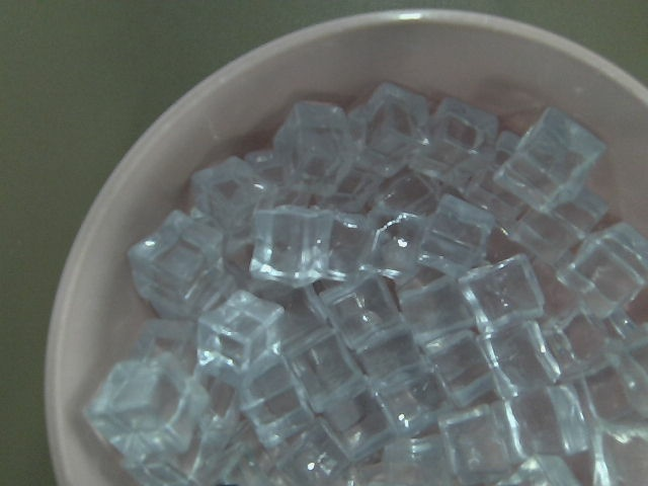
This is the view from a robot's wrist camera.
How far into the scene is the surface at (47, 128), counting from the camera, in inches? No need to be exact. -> 8 inches.
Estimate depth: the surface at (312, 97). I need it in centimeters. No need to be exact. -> 16 centimeters.
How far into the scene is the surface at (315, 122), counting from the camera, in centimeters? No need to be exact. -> 16 centimeters.
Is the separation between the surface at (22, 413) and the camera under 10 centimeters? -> No.
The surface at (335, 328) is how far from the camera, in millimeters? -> 180 millimeters.
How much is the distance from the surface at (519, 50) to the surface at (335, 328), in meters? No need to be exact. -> 0.11 meters.
